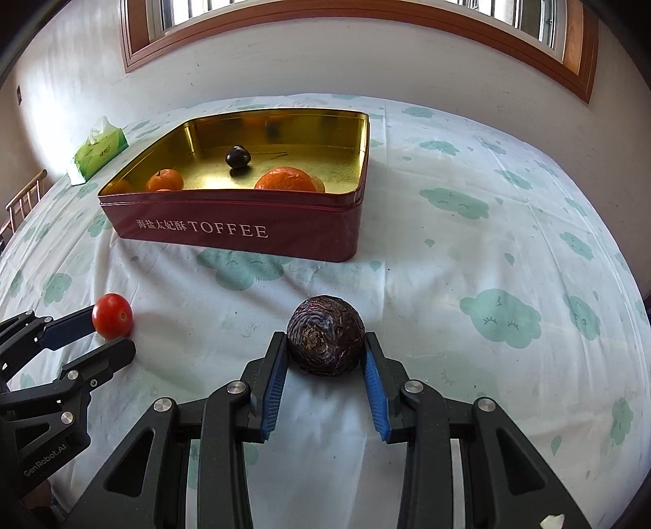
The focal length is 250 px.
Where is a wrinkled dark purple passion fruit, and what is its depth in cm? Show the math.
Location: (325, 333)
Opposite edges: (326, 295), (326, 376)
Size in the image = 376 - 295 = 81 px
True size ≈ 3.7 cm
Depth = focal length · true size / size in the image = 250 · 3.7 / 81 = 11.4 cm
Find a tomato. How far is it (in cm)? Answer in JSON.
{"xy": [112, 315], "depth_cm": 11.2}
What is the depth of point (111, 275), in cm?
15.7
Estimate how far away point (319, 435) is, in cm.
10.0
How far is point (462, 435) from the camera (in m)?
0.06
